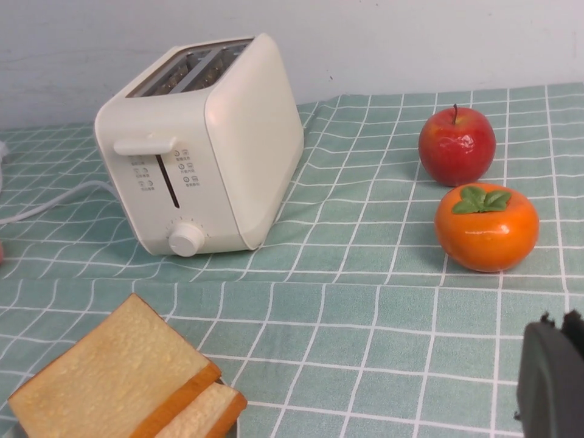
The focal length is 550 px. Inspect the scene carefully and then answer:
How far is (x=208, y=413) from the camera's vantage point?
0.356 metres

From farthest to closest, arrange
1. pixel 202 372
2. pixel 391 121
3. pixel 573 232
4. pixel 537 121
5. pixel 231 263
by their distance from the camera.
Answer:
pixel 391 121 → pixel 537 121 → pixel 231 263 → pixel 573 232 → pixel 202 372

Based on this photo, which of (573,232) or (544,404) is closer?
(544,404)

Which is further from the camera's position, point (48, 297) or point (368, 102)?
point (368, 102)

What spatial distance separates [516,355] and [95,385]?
0.287m

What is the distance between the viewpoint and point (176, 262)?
0.584m

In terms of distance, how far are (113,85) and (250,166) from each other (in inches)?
23.73

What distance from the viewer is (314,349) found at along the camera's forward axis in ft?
1.428

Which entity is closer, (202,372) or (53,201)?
(202,372)

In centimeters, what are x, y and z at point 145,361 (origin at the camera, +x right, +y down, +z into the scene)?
(-9.6, 9.4, 37.3)

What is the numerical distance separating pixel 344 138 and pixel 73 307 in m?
0.389

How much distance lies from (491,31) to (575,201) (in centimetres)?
32.1

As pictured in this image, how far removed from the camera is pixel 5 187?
0.882 m

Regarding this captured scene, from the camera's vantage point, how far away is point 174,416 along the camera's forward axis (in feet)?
1.126

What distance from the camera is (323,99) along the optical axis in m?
0.883

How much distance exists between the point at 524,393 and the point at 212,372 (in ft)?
0.927

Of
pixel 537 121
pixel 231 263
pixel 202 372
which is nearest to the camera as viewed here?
pixel 202 372

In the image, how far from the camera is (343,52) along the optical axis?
824 mm

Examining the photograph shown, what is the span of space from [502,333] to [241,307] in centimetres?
22.4

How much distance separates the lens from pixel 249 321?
1.583 feet

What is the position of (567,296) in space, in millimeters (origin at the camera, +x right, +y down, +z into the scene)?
(207, 58, 400)

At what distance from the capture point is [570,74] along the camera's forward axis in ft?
2.377

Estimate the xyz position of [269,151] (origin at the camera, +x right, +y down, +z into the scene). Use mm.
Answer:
(-23, -70, 574)
